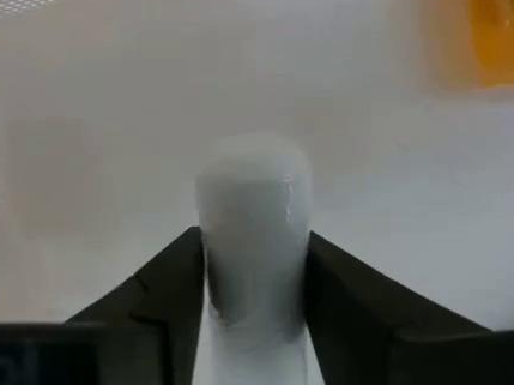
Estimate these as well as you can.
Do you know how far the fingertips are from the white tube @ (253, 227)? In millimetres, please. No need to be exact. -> 22 mm.
